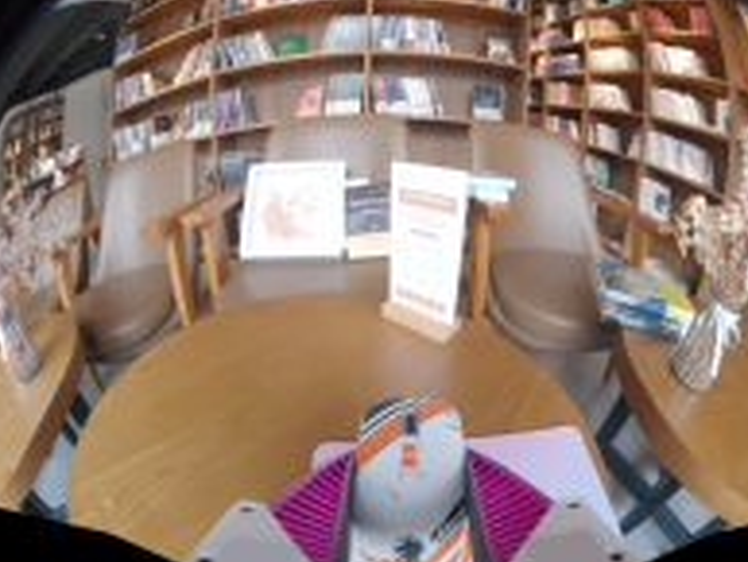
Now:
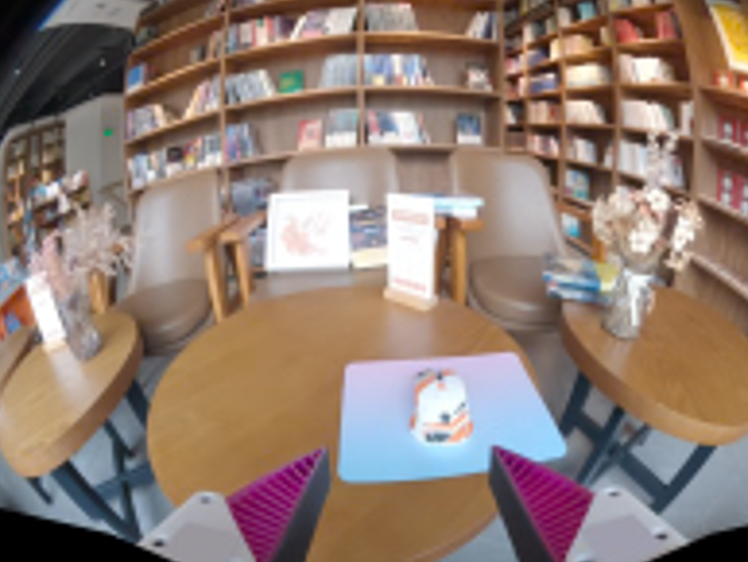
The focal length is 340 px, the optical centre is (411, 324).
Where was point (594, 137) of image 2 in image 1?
[619, 123]
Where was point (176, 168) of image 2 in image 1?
[162, 139]
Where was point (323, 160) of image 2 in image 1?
[317, 126]
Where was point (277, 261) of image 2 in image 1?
[254, 247]
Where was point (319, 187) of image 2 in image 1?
[310, 158]
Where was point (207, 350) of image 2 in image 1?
[136, 392]
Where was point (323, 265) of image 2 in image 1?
[310, 253]
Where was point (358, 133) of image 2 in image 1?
[362, 101]
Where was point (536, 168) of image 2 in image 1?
[571, 151]
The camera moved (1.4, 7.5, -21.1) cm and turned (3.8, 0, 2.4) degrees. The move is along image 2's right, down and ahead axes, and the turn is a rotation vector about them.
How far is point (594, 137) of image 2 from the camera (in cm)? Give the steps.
Match in image 1: (619, 123)
Lens distortion: too large to triangulate
Depth ~ 234.8 cm
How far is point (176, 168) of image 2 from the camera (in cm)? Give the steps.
Match in image 1: (162, 139)
Lens distortion: too large to triangulate
Depth ~ 164.0 cm
